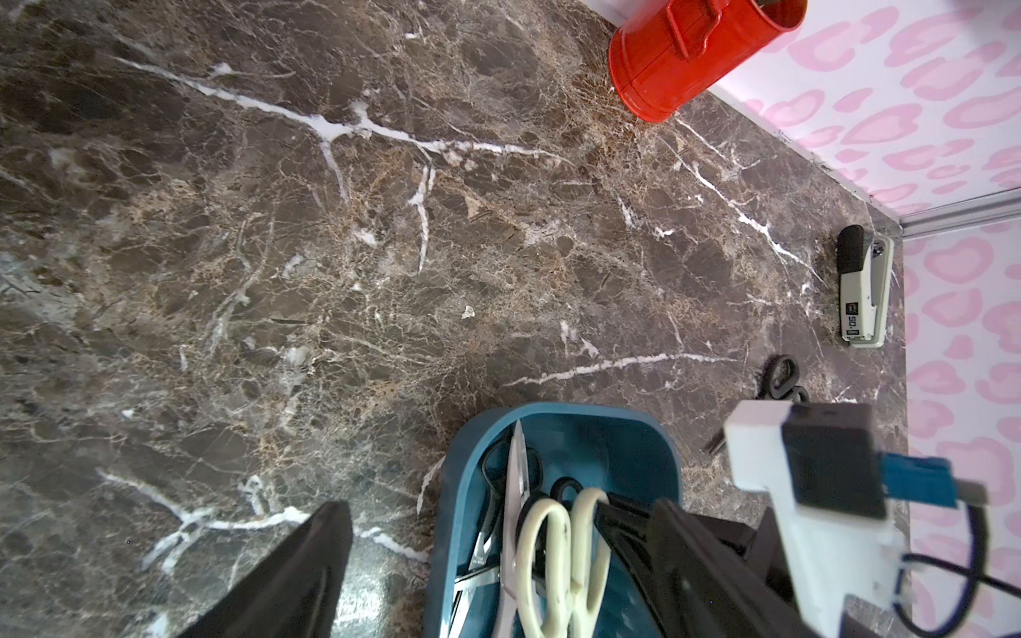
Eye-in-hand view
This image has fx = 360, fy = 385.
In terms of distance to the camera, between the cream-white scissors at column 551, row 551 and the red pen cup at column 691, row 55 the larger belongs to the red pen cup.
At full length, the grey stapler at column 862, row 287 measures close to 146 millimetres.
